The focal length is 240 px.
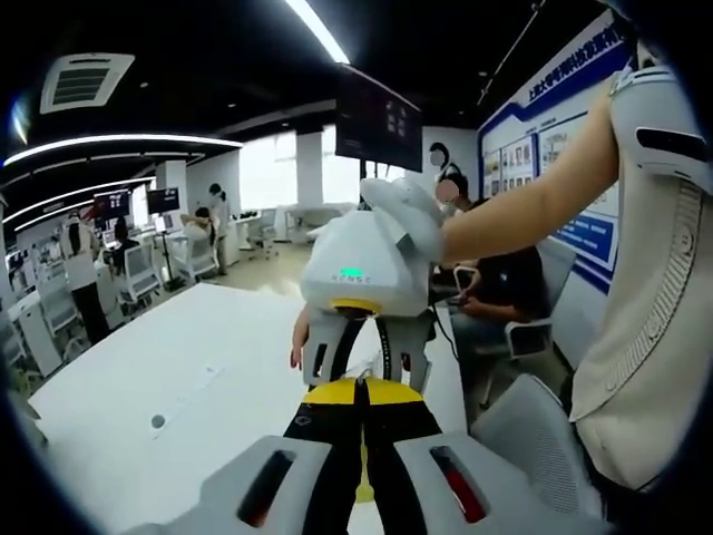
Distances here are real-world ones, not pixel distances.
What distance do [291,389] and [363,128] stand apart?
2.693ft

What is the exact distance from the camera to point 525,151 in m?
1.978

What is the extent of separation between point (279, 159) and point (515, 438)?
5.638 metres

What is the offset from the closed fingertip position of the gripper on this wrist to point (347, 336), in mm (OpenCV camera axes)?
(-8, 0, 46)

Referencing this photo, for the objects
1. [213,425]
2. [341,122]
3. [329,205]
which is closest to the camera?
[213,425]

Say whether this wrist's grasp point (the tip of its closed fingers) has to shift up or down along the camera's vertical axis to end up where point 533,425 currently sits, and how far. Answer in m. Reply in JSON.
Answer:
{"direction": "down", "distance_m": 0.171}

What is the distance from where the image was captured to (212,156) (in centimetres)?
491.2

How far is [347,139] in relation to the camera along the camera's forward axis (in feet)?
2.266

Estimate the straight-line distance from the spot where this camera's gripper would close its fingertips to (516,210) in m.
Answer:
0.257

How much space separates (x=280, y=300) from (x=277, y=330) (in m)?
0.222

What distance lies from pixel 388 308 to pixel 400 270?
2.2cm

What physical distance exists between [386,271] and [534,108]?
9.328ft

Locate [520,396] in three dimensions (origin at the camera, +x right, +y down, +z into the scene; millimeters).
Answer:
(248, 199, 264)

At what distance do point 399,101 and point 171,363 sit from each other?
1.272 m

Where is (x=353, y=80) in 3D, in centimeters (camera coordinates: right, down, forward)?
(-2.5, -64.9, 63.2)

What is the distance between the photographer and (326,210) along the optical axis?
189.41 inches

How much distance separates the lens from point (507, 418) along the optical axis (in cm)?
26.3

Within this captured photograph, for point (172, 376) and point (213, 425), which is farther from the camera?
point (172, 376)

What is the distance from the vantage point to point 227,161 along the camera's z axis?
4.902m

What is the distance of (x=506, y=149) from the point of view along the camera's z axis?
2531 millimetres

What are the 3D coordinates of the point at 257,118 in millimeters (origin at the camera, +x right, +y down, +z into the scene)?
(-2031, -2936, 3659)

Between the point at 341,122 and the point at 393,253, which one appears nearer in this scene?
the point at 393,253

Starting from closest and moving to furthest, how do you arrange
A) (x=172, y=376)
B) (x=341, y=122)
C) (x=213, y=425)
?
(x=213, y=425) → (x=172, y=376) → (x=341, y=122)

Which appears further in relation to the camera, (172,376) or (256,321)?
(256,321)

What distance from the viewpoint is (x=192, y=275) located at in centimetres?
235.2

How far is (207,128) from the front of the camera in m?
3.515

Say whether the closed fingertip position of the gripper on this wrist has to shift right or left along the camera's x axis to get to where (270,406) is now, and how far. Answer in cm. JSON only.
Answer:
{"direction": "left", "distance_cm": 18.4}
